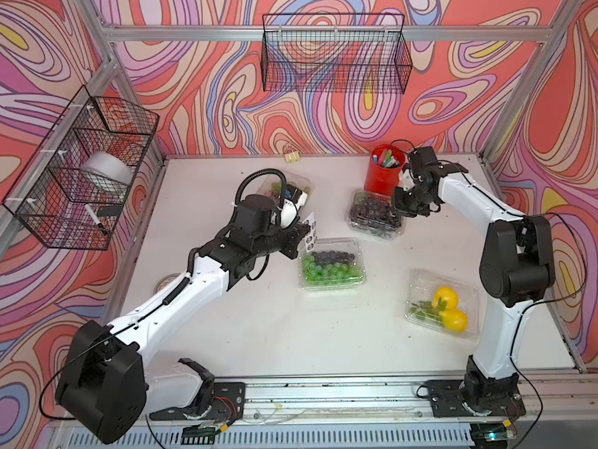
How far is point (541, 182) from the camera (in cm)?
98.1
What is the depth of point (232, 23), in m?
0.913
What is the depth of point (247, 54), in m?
0.979
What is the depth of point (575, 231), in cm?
85.4
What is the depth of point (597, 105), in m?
0.783
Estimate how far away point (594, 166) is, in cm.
79.2
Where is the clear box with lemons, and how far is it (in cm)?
(431, 303), 84.9 cm
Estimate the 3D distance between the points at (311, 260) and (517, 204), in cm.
69.6
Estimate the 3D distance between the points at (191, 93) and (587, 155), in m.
1.079
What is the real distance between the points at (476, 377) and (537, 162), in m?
0.651
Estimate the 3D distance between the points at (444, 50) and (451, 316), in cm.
72.3
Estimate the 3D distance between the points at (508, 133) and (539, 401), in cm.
79.3
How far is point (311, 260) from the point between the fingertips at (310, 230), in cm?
15.3
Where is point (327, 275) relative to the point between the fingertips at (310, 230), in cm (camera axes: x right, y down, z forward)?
4.5, 12.7, 7.8
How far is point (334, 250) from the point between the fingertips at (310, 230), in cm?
18.3
